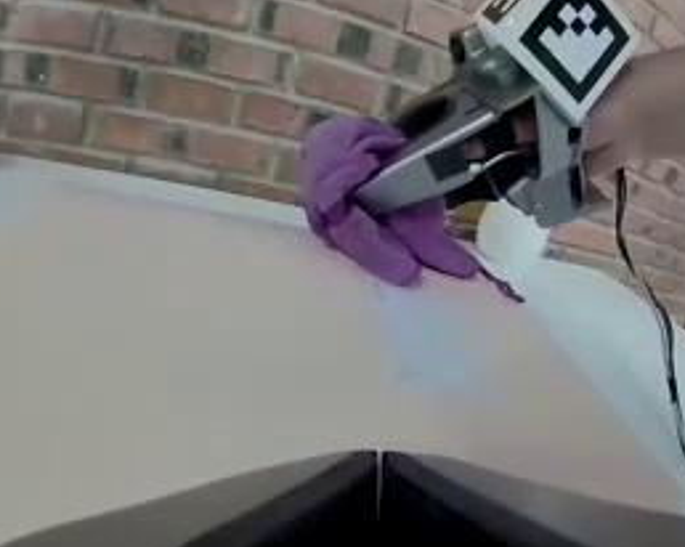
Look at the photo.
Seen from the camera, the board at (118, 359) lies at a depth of 14.3 cm.
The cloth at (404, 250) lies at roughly 24.9 cm from the camera.
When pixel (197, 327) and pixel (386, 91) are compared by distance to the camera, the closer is pixel (197, 327).
